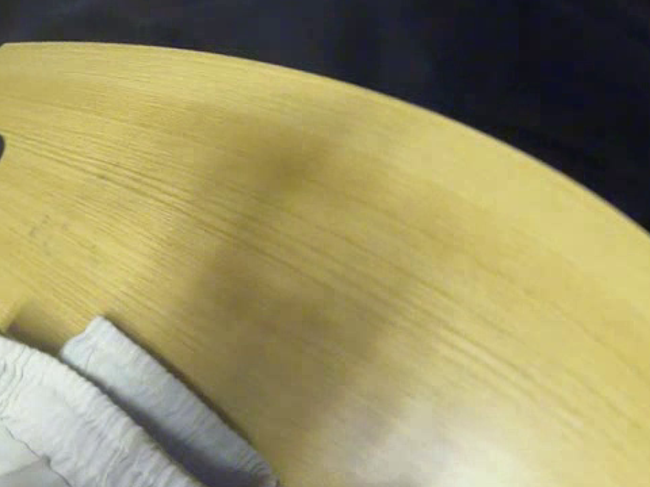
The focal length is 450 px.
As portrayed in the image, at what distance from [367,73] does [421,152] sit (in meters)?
0.402

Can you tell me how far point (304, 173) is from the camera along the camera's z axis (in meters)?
0.215

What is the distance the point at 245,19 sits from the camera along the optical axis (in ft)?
1.531

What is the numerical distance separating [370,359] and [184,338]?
0.079 meters

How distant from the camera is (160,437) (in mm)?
140

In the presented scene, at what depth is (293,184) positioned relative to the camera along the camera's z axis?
21.2 cm

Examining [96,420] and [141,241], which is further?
[141,241]

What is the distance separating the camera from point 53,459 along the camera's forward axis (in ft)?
0.397

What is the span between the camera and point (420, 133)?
0.232m

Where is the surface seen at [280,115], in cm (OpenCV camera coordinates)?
(-1.9, -8.2, 23.7)

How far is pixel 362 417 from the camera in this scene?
0.159 metres

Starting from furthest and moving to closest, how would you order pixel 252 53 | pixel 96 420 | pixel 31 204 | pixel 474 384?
pixel 252 53
pixel 31 204
pixel 474 384
pixel 96 420

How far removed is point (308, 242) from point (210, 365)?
7.5cm

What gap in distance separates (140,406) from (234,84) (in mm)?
215

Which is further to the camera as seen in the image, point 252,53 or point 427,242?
point 252,53

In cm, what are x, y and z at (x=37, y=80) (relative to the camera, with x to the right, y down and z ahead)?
(-20.6, -16.7, 27.4)

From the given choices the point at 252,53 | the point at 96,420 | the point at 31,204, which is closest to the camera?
the point at 96,420

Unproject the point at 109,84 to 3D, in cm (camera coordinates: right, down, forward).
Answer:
(-13.3, -13.5, 26.0)

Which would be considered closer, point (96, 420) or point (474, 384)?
point (96, 420)

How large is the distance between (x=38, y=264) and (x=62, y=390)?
92 mm

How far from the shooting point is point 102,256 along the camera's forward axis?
192 mm

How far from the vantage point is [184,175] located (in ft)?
0.707

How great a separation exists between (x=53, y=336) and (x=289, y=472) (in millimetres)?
132
